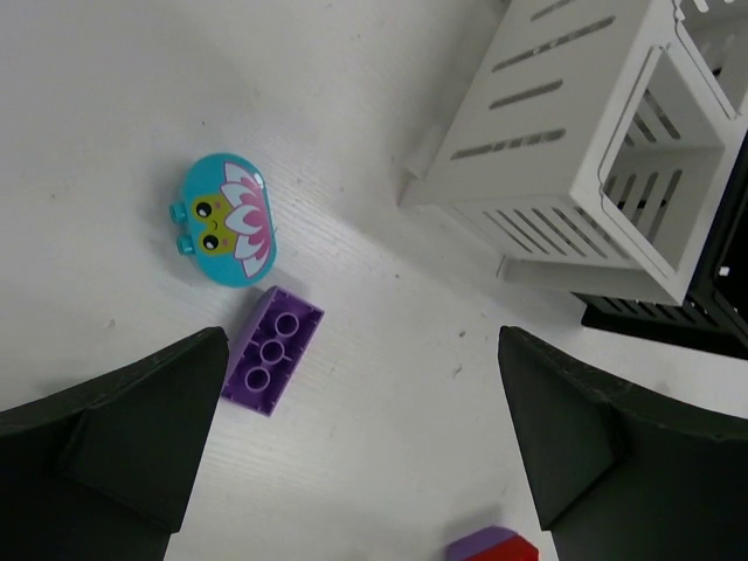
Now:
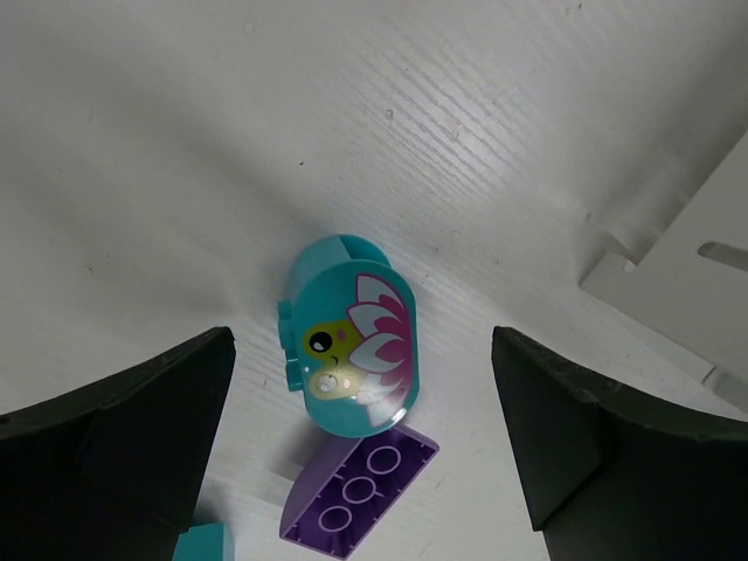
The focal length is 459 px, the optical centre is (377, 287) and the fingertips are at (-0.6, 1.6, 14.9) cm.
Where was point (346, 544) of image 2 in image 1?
[268, 401]
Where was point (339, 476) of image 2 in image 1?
[255, 342]
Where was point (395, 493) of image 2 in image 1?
[299, 352]
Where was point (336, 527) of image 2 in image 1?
[258, 387]
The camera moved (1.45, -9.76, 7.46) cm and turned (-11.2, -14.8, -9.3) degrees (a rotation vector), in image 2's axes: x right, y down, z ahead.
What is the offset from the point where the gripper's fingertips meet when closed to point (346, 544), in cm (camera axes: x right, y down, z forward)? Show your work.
Same point in image 1: (268, 401)
Lens distortion: small
Corrected for the turn = (268, 401) rotated by (11.2, 14.8, 9.3) degrees = (381, 298)
Disparity in y = 298 - 544 = -246 px
Pixels from centre = 298 - 287 = 11 px
Depth = (focal length × move down - pixels from centre × move ahead) / disparity = (459 × (-9.76) - 11 × 7.46) / (-246) = (-4479.84 - 82.06) / (-246) = -4561.9 / (-246) = 18.5 cm
Right of the camera ≈ -1.3 cm
Down from the camera ≈ 10.5 cm
Offset = (right, down, depth) - fingertips = (-1.3, 10.5, 18.5) - (-0.6, 1.6, 14.9) = (-0.7, 8.9, 3.6) cm
Would the fingertips close on that exact spot? no
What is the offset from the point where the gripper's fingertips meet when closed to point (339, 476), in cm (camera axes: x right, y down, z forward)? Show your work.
Same point in image 1: (255, 342)
Lens distortion: small
Corrected for the turn = (255, 342) rotated by (11.2, 14.8, 9.3) degrees = (376, 241)
Disparity in y = 241 - 476 = -235 px
Pixels from centre = 241 - 287 = -46 px
Depth = (focal length × move down - pixels from centre × move ahead) / disparity = (459 × (-9.76) - (-46) × 7.46) / (-235) = (-4479.84 - (-343.16)) / (-235) = -4136.68 / (-235) = 17.6 cm
Right of the camera = (x - centre x) × depth / focal length = (339 - 377) × 17.6 / 459 = -1.5 cm
Down from the camera = (y - centre y) × depth / focal length = (476 - 287) × 17.6 / 459 = 7.2 cm
Offset = (right, down, depth) - fingertips = (-1.5, 7.2, 17.6) - (-0.6, 1.6, 14.9) = (-0.9, 5.6, 2.7) cm
Would the fingertips close on that exact spot? no
